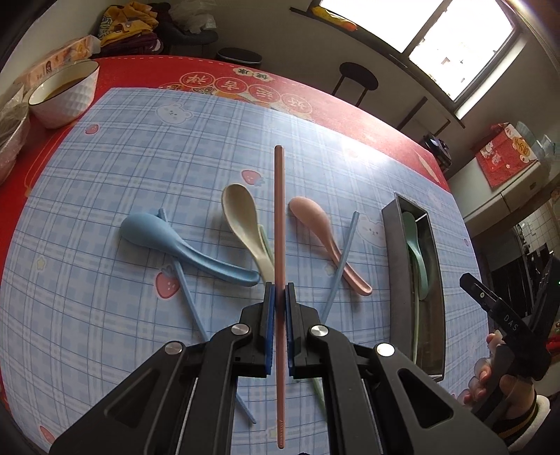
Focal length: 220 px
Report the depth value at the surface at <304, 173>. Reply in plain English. Roughly 30.0 cm.
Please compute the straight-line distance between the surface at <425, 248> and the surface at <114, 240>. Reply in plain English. Looks like 43.2 cm.
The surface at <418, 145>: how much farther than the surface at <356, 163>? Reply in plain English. That's about 24.3 cm.
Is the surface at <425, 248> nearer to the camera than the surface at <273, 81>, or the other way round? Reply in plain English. The surface at <425, 248> is closer to the camera.
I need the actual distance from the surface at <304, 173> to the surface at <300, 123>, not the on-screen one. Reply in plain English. Approximately 13.3 cm.
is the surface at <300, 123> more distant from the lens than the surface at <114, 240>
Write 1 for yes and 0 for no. 1
